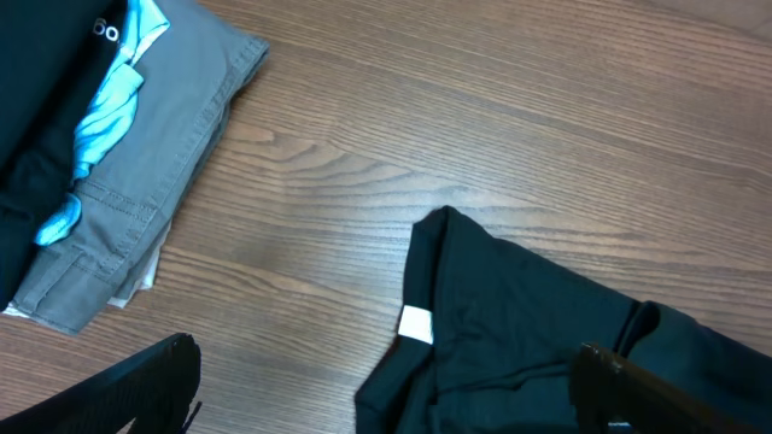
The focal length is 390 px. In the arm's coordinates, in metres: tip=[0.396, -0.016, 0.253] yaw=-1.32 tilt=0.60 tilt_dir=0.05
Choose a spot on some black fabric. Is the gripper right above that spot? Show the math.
Black fabric: at (36, 175)
Where the gripper would land: (345, 292)
Offset right in the image ~ -0.196 m
Offset up in the image ~ 0.076 m
Image right, in the arm's axes = (cos(yaw), sin(yaw)) = (cos(-1.32), sin(-1.32)) = (0.248, -0.969)
Image up, in the arm's axes = (-sin(yaw), cos(yaw)) = (0.969, 0.248)
Move = offset right * image right + offset up * image up = -0.196 * (0.248, -0.969) + 0.076 * (0.969, 0.248) = (0.025, 0.209) m
Target = tip + move = (0.396, -0.016) + (0.025, 0.209) = (0.421, 0.193) m
Length of the move = sqrt(0.025**2 + 0.209**2) = 0.210 m
Lined up (within 0.02 m)? 0.210 >= 0.02, so no
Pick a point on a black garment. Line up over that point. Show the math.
Black garment: at (478, 383)
Where the gripper would land: (345, 292)
Offset right in the image ~ 0.121 m
Offset up in the image ~ -0.080 m
Image right, in the arm's axes = (cos(yaw), sin(yaw)) = (cos(-1.32), sin(-1.32)) = (0.248, -0.969)
Image up, in the arm's axes = (-sin(yaw), cos(yaw)) = (0.969, 0.248)
Move = offset right * image right + offset up * image up = 0.121 * (0.248, -0.969) + (-0.080) * (0.969, 0.248) = (-0.048, -0.137) m
Target = tip + move = (0.396, -0.016) + (-0.048, -0.137) = (0.348, -0.153) m
Length of the move = sqrt((-0.048)**2 + (-0.137)**2) = 0.145 m
Lined up before moving (within 0.02 m)? 0.145 >= 0.02, so no
